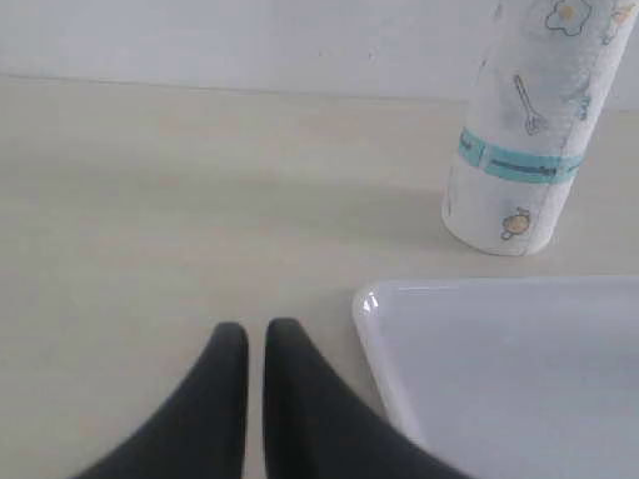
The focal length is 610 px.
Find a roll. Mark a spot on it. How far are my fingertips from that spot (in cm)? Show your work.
Where the fingertips would meet: pixel (264, 392), depth ≈ 12.0 cm
Roll: pixel (534, 108), depth ≈ 39.0 cm
Forward = object depth - fingertip depth = 39.0 - 12.0 = 27.0 cm
Right of the fingertips ≈ 17.3 cm
Down from the fingertips ≈ -10.7 cm
Straight-line distance = √(forward² + right² + down²) = √(27.0² + 17.3² + (-10.7)²) = 33.8 cm
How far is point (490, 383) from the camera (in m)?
0.332
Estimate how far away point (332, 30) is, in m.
0.628
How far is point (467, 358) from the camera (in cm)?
34.6
